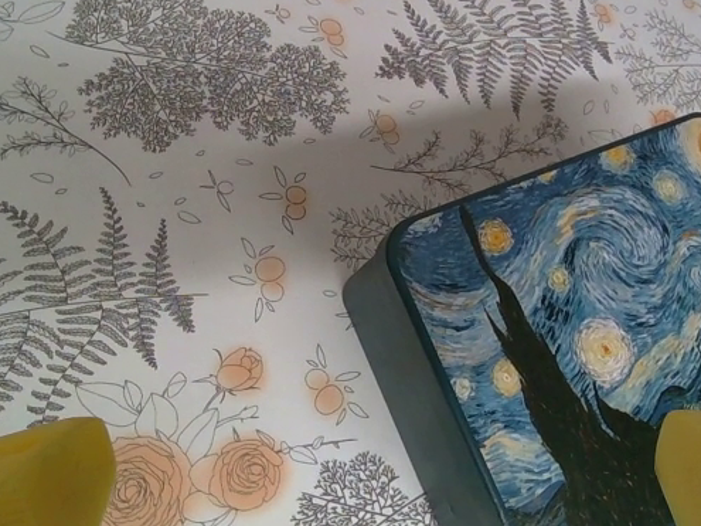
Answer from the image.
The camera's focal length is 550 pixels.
what depth is the floral table @ 132,180 at
Answer:
approx. 23.9 cm
Is point 643,81 further away from the camera than point 85,355?
Answer:
yes
What depth does the camera see point 47,376 at?
Answer:
approx. 21.3 cm
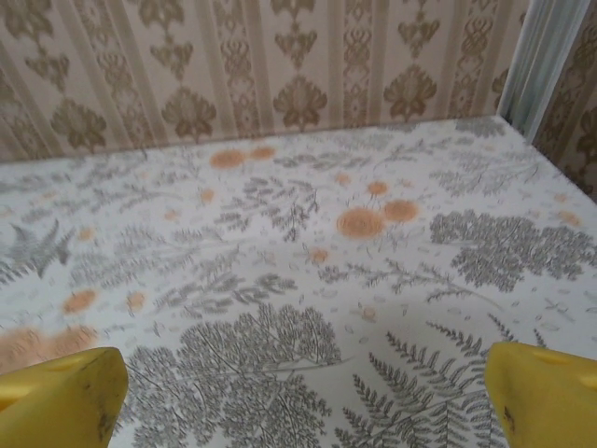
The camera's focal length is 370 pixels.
what depth is the back wall @ 281,65 at
Answer:
approx. 43.2 cm
Is point 136,119 further away from the camera than point 104,209?
Answer:
yes
What depth does the camera see the corner post @ 550,56 at?
Answer:
approx. 41.2 cm
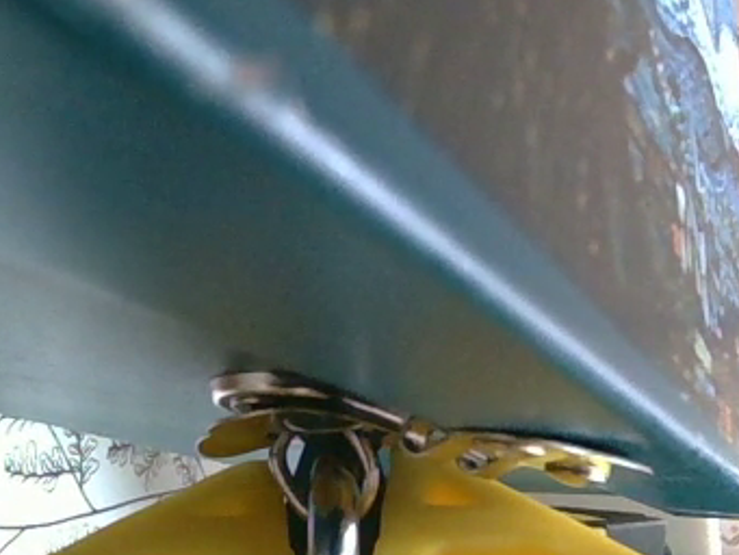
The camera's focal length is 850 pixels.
what depth is point 562,532 at
Answer:
approx. 7.6 cm
Is point 3,504 further away from the camera than point 408,488?
Answer:
yes
What depth does the camera see point 118,488 at?
Answer:
approx. 16.5 cm
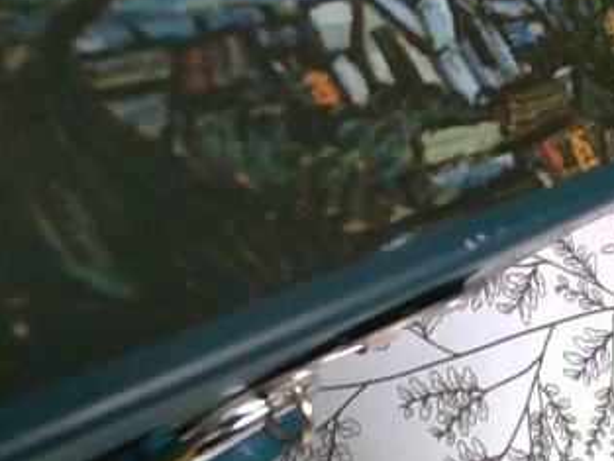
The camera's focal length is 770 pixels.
what depth is the painted box @ 305,79 at
Answer:
approx. 5.9 cm
Is point 577,75 further away from the camera than point 507,381?
Answer:
no
What depth does the camera see the floral tablecloth @ 599,432 at?
Answer:
approx. 14.9 cm
